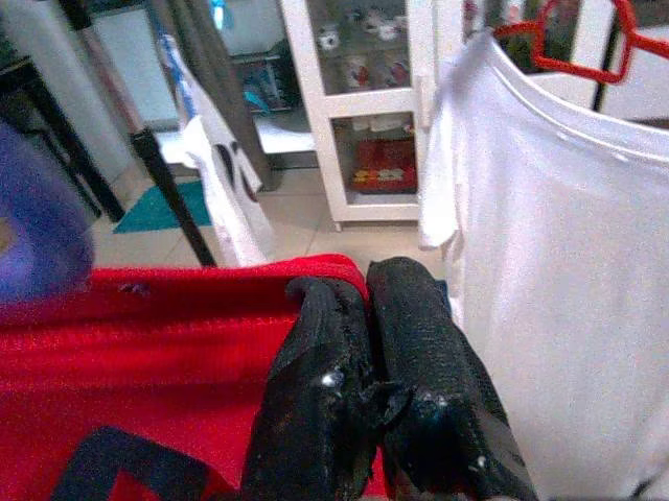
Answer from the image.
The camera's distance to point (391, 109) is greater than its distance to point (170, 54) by 0.71 metres.
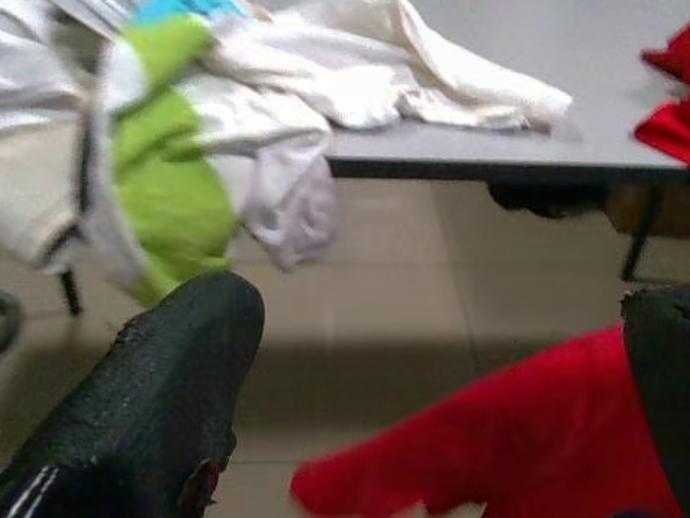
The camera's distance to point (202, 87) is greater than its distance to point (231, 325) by 0.24 metres.
